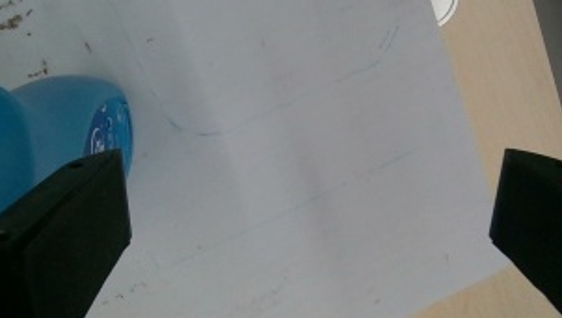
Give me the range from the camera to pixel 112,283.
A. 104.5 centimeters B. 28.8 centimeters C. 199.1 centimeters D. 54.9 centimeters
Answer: B. 28.8 centimeters
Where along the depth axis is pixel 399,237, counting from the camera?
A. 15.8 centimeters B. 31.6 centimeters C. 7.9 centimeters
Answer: B. 31.6 centimeters
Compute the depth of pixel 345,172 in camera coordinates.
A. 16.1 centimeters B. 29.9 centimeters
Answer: B. 29.9 centimeters
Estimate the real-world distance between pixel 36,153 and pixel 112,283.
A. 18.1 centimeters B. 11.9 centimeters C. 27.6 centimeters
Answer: A. 18.1 centimeters
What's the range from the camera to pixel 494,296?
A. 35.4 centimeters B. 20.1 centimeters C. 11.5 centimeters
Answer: A. 35.4 centimeters
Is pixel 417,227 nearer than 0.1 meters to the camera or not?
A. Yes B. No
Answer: B. No
